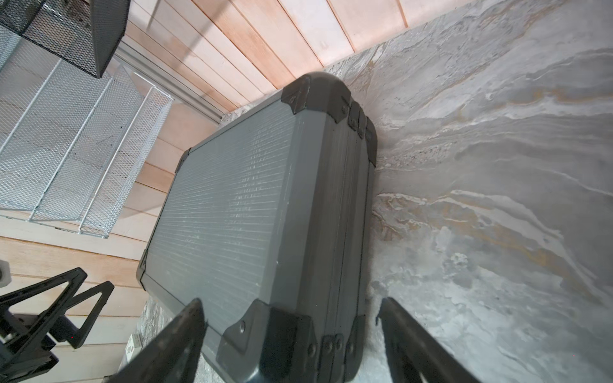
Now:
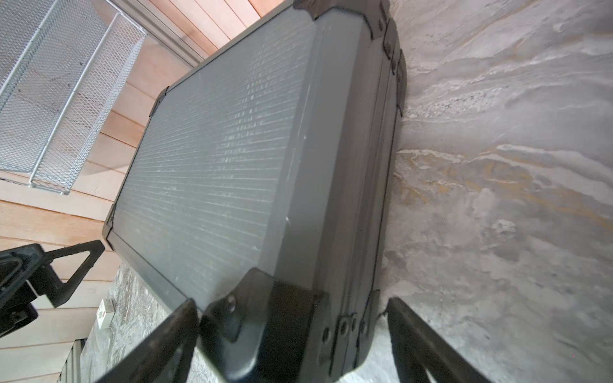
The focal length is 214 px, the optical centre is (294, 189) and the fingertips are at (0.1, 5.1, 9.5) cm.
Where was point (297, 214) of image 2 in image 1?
[284, 258]
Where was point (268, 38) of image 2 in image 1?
[265, 121]
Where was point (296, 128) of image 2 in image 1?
[282, 195]
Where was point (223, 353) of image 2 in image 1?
[236, 365]
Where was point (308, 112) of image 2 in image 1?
[290, 184]
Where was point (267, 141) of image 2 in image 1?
[264, 203]
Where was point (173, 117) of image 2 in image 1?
[195, 175]
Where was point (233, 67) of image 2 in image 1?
[241, 140]
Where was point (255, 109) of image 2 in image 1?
[256, 177]
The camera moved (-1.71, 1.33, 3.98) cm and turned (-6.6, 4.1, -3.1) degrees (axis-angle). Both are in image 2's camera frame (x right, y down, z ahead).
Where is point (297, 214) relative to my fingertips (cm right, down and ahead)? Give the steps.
In image 1: (284, 258)
Lens distortion: small
Corrected for the turn = (284, 258) rotated by (6.6, -4.1, 3.1) degrees = (266, 231)
Shift in x = 266 − 297 = -31 px
Pixels from centre = 266 − 294 = -28 px
Depth = (focal length × move right − pixels from centre × move ahead) ÷ shift = (214 × (-1.71) − (-28) × 3.98) ÷ (-31) = (-365.94 − (-111.44)) ÷ (-31) = -254.5 ÷ (-31) = 8.2 cm
Right of the camera = (x − centre x) × depth ÷ focal length = (297 − 294) × 8.2 ÷ 214 = 0.1 cm
Down from the camera = (y − centre y) × depth ÷ focal length = (214 − 189) × 8.2 ÷ 214 = 1.0 cm
From the fingertips = (right, down, depth) − fingertips = (0.1, 1.0, 8.2) − (0.1, 5.1, 9.5) = (0.0, -4.1, -1.3) cm
Between the fingers? no
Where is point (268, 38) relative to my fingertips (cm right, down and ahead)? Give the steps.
In image 1: (265, 121)
Lens distortion: small, but non-square pixels can throw off triangulation
Estimated depth ≈ 14.6 cm
Right of the camera ≈ -1.7 cm
Down from the camera ≈ -9.6 cm
From the fingertips = (right, down, depth) − fingertips = (-1.7, -9.6, 14.6) − (0.1, 5.1, 9.5) = (-1.8, -14.7, 5.1) cm
Between the fingers? no
